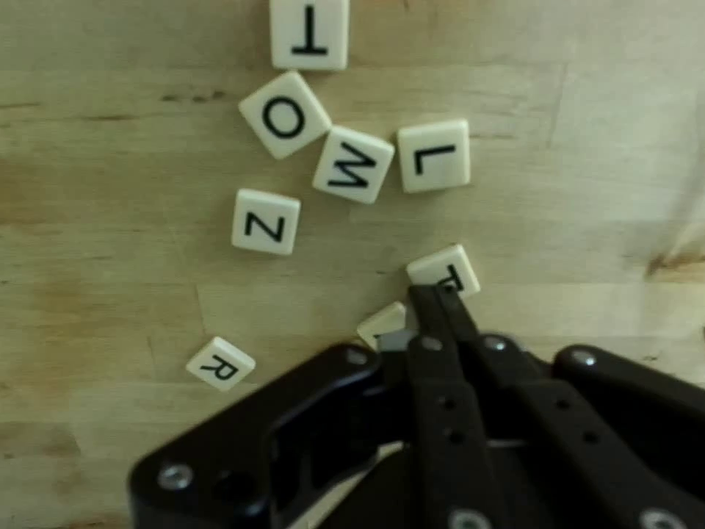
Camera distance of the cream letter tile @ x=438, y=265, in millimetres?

174

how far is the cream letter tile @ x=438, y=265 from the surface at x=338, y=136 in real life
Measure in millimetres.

55

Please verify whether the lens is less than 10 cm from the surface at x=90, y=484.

No.

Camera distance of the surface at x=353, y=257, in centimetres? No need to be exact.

17

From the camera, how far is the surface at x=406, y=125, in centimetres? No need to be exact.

15

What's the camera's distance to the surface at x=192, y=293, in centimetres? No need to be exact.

18

